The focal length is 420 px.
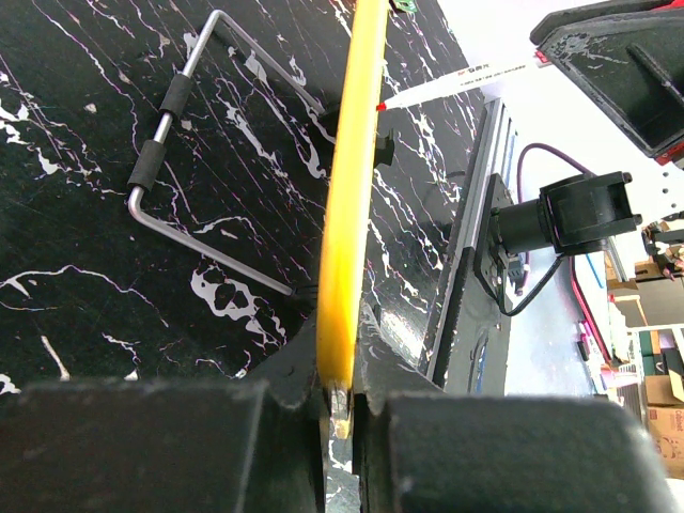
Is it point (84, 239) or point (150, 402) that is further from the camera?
point (84, 239)

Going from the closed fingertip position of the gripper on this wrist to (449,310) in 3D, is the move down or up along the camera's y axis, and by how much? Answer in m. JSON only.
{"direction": "down", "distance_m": 0.033}

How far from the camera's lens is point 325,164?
0.32 meters

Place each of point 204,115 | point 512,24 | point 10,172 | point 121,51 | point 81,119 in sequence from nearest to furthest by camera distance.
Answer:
point 10,172, point 81,119, point 121,51, point 204,115, point 512,24

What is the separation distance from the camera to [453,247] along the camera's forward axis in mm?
463

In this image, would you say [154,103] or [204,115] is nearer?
[154,103]

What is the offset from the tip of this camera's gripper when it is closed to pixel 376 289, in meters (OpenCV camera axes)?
(0.028, 0.004, 0.186)

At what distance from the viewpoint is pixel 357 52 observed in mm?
76

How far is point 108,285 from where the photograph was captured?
0.18 m

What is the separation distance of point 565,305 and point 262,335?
2.298ft

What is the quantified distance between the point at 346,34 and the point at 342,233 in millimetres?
377

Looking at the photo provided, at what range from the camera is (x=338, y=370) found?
0.07 metres

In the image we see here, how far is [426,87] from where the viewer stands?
22.2cm

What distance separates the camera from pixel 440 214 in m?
0.45

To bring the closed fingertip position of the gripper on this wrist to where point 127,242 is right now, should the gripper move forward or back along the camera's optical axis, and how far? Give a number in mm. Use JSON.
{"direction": "forward", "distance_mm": 44}

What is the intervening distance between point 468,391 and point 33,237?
1.241 ft

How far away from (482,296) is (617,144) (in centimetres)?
50.0

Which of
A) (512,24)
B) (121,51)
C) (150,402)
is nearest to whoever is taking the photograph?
(150,402)

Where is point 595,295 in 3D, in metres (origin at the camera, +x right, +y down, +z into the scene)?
(0.577, 0.080, 0.944)

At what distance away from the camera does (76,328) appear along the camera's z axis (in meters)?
0.17

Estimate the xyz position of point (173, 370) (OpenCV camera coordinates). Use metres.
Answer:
(-0.081, 0.052, 0.198)

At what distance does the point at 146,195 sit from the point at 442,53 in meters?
0.49

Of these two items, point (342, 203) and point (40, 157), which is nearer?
point (342, 203)

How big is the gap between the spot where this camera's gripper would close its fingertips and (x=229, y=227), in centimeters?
11.6

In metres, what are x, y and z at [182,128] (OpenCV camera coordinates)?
(-0.089, -0.073, 0.229)

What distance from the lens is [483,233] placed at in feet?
1.66

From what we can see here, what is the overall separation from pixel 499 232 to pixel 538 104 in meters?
0.34
